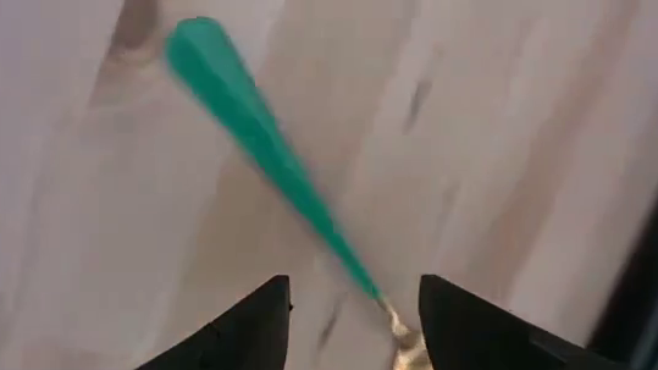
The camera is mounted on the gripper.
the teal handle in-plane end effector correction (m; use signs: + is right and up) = (-0.047, 0.062)
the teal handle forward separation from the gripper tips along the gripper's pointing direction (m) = 0.040
